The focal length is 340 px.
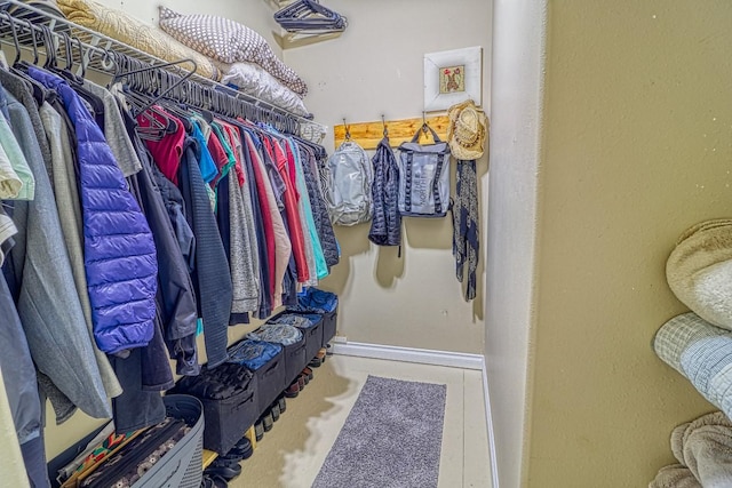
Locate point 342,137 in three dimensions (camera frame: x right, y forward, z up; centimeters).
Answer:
(-17, 246, 77)

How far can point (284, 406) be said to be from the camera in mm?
1938

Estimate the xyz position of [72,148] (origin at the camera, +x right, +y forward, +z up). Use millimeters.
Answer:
(-692, 797, 227)

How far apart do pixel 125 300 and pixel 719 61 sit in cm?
125

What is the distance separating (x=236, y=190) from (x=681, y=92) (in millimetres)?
1252

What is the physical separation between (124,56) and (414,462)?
1981mm

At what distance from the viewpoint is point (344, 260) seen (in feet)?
8.55

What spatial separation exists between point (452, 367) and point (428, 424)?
68 cm

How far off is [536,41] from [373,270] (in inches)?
77.7

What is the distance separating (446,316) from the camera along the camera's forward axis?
7.98 feet

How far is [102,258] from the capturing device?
0.77 meters

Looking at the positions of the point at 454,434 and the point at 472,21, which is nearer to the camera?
the point at 454,434

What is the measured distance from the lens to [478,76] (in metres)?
2.15

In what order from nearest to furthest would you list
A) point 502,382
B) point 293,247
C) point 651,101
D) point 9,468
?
point 9,468 < point 651,101 < point 502,382 < point 293,247

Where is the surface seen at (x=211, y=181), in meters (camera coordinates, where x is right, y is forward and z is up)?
(-0.55, 1.20, 0.22)

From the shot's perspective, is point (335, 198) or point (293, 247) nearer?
point (293, 247)

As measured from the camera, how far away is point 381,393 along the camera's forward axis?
210 centimetres

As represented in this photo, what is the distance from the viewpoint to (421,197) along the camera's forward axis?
224 cm

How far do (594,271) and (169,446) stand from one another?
139cm

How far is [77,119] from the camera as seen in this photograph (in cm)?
79

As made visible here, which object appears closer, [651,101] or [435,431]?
[651,101]

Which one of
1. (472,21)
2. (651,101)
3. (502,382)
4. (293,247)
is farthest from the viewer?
(472,21)

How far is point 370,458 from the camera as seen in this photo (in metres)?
1.58
